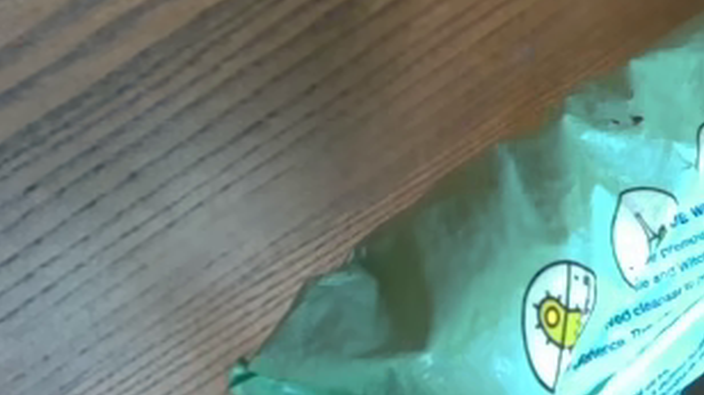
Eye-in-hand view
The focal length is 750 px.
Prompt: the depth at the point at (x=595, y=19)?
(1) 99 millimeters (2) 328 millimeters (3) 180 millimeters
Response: 2

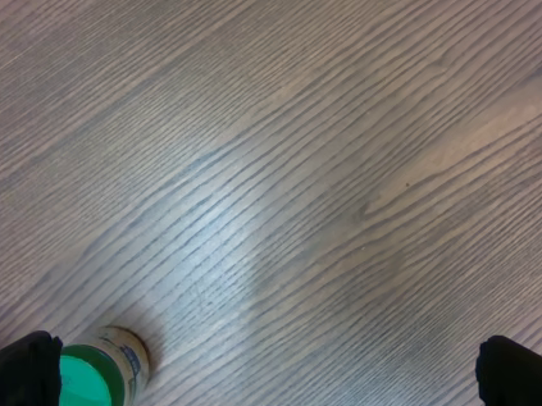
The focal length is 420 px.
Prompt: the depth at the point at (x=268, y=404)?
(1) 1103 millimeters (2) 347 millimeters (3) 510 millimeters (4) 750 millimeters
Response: 2

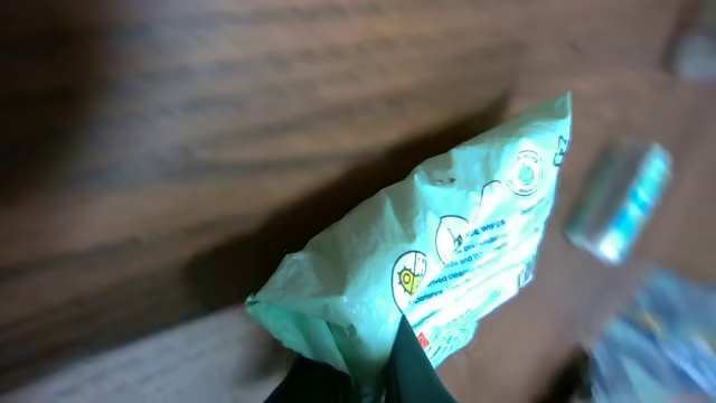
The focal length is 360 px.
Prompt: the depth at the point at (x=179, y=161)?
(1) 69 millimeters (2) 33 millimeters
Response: 1

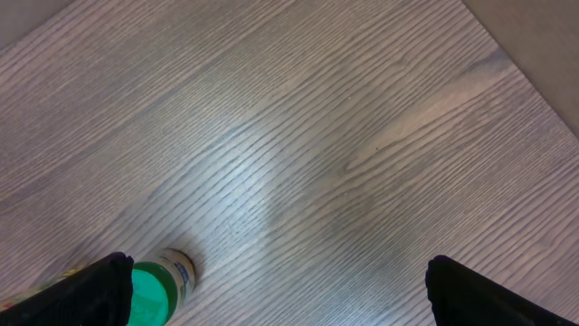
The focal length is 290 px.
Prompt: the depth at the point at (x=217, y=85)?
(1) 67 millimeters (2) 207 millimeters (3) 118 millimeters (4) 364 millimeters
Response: 4

